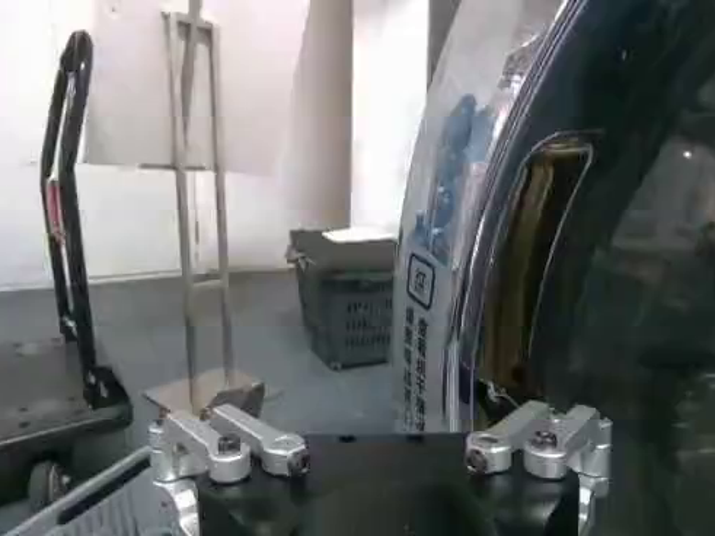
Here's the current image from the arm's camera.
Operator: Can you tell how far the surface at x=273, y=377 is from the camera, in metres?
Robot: Maybe 1.655 m.
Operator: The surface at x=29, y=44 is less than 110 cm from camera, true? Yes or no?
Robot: no
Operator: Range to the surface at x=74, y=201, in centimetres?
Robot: That's 83.0 cm.
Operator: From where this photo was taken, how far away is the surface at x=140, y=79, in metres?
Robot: Looks like 1.147 m.
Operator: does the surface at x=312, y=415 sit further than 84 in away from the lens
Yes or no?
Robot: no
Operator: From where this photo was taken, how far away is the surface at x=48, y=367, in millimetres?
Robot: 1080 mm or so.
